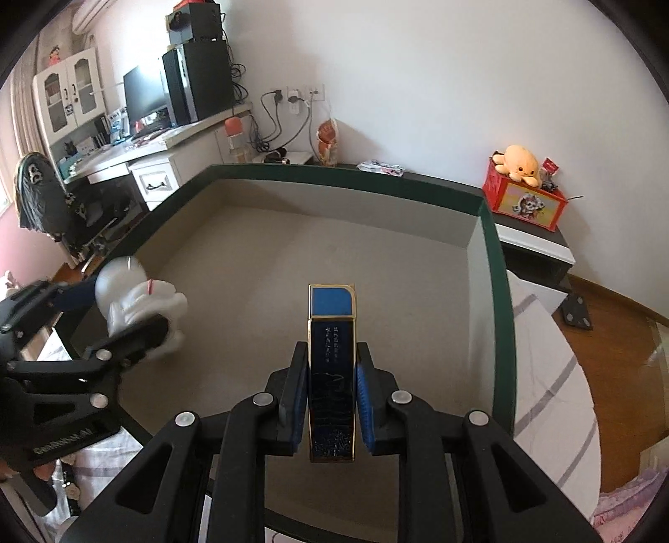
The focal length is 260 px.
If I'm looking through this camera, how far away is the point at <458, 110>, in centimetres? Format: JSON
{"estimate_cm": 74.5}
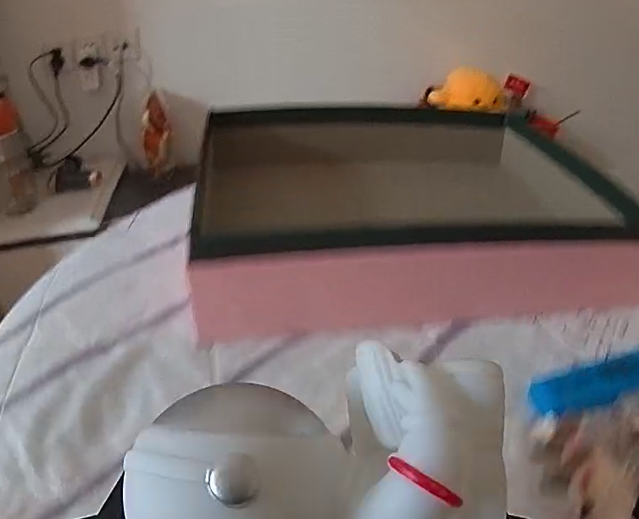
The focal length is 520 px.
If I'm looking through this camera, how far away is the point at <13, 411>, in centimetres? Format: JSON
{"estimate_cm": 20.7}
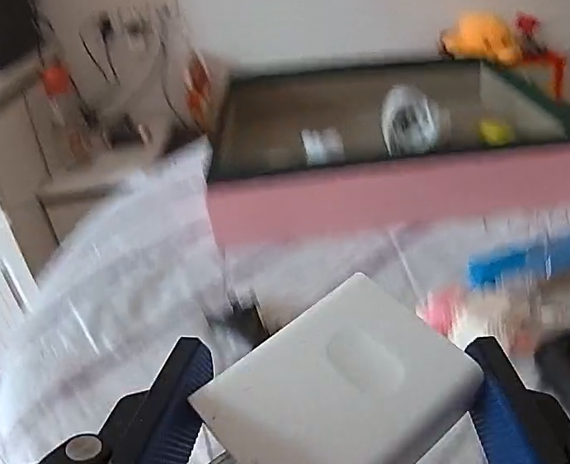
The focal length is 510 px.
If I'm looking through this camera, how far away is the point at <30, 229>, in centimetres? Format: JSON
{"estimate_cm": 108.1}
